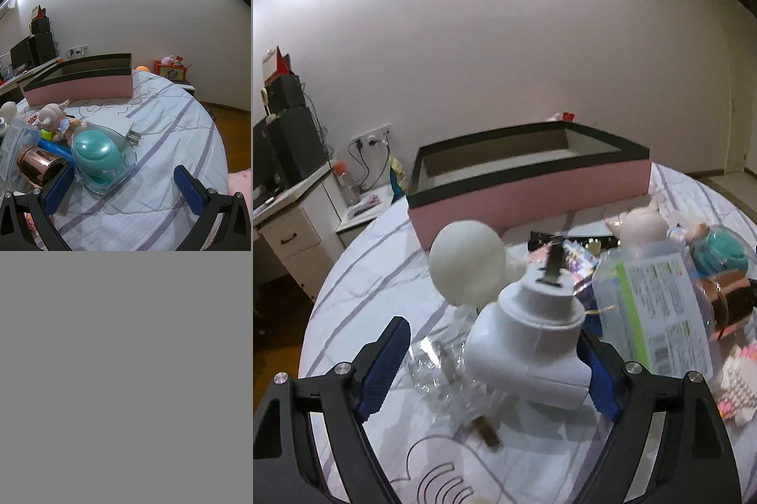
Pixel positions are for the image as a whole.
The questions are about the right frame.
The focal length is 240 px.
Find the real distance, not the image one, between the striped bedspread located at [367, 279] and the white plug adapter located at [530, 349]. Tell me briefly.
=> The distance is about 18.6 centimeters.
What distance separates the white plug adapter located at [530, 349] from the camera? Tell me briefly.
=> Its depth is about 7.8 centimeters.
5.7 centimeters — is pixel [459, 383] closer than that to the camera?
=> no
Seen from the camera, which is farther off, the striped bedspread located at [367, 279] or pixel [331, 375]? Tell me briefly.
=> The striped bedspread located at [367, 279].
Need depth of pixel [385, 167] from the camera. Tell me briefly.
=> Somewhere near 117.3 centimeters.
depth of pixel [368, 154]
Tell me briefly.
=> 109.8 centimeters from the camera.
Compared with pixel [346, 122], is pixel [499, 162] farther from the camera?
=> no
For the log: distance between pixel [459, 383] and pixel [331, 375]? Tell me briefly.
=> About 7.7 centimeters, straight-line.
